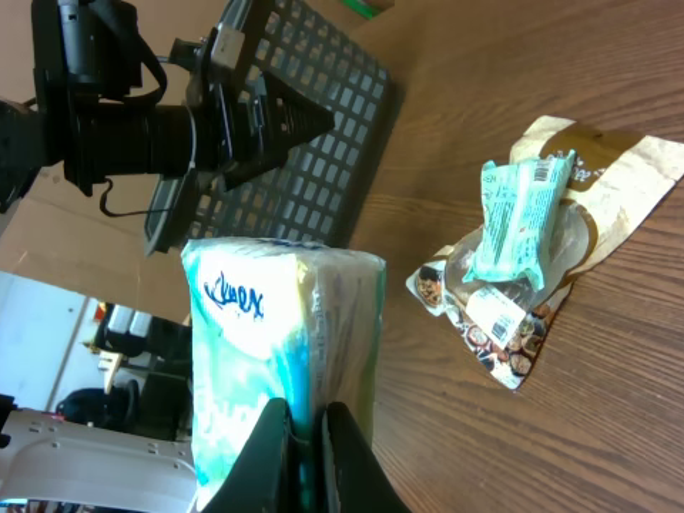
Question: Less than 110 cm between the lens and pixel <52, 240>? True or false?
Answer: true

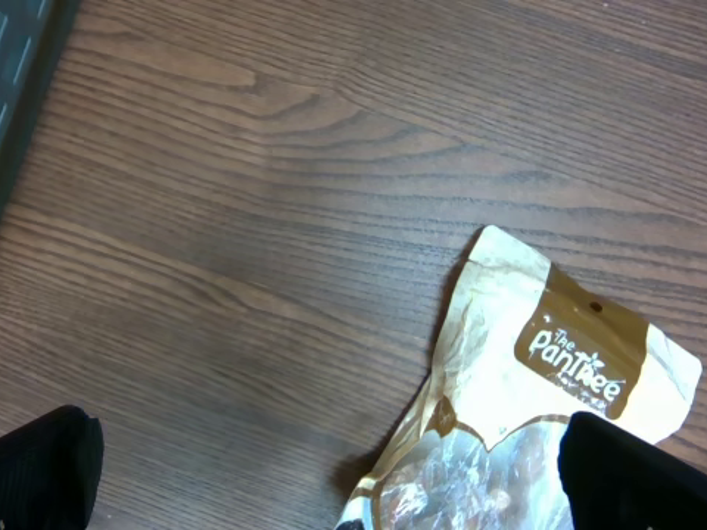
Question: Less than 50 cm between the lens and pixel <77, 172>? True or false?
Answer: true

